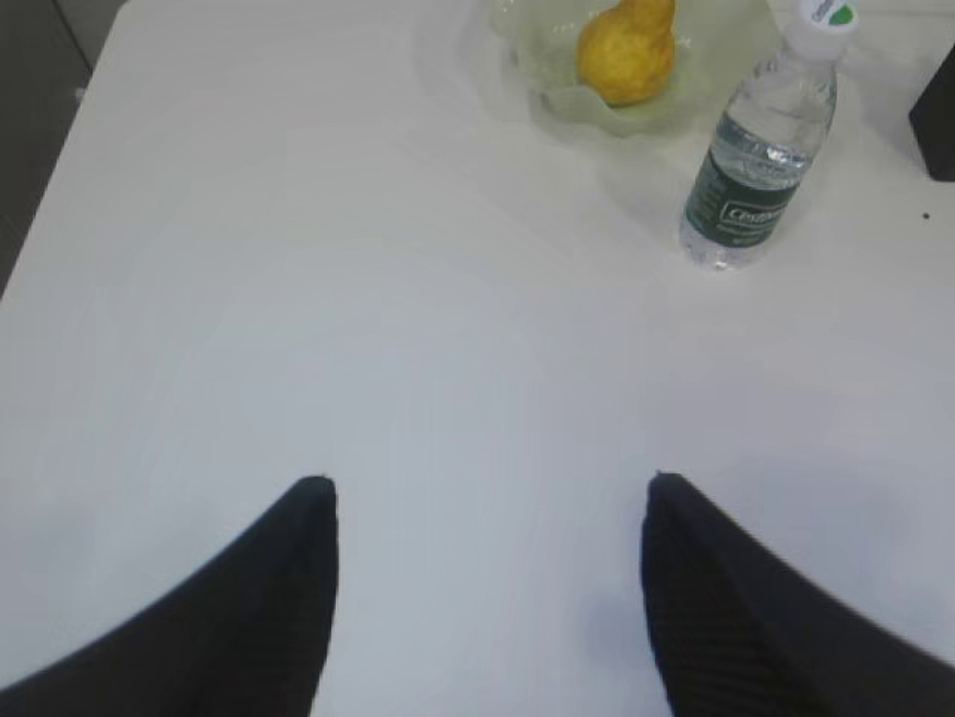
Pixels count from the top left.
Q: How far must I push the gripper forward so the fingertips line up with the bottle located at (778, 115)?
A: Roughly 11.1 in.
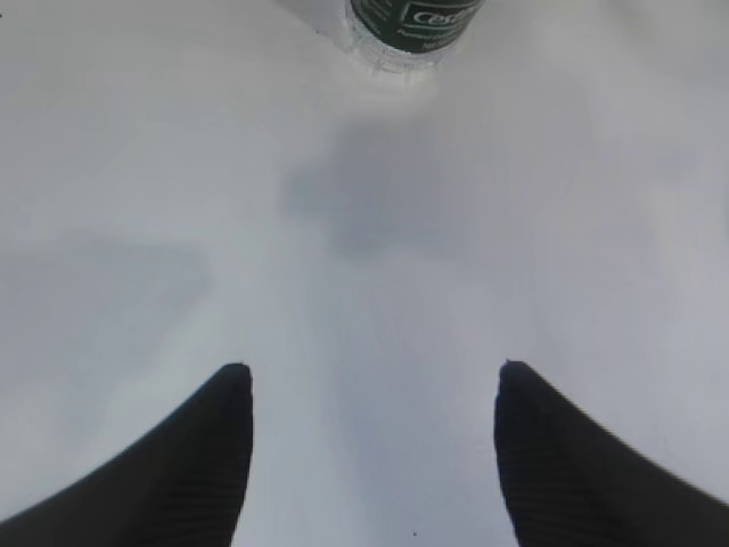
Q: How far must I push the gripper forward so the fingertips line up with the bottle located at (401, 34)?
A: Roughly 4.9 in.
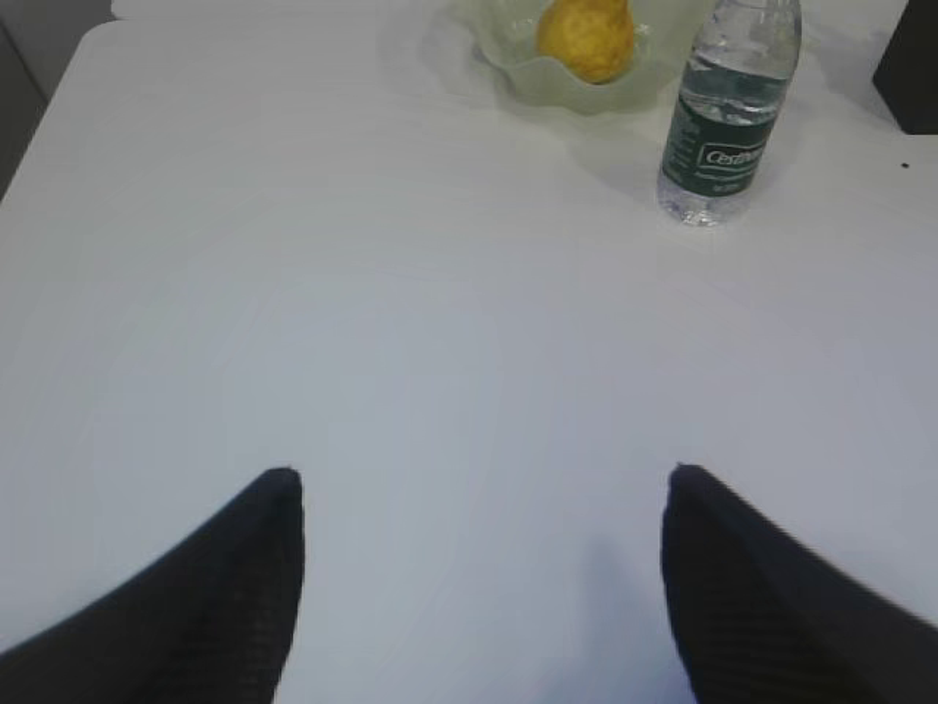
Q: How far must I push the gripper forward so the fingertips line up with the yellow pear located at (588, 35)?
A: Roughly 16.4 in.
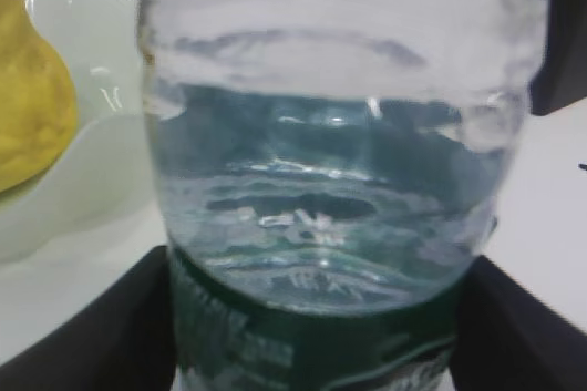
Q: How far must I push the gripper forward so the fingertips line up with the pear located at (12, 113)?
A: Roughly 2.8 in.
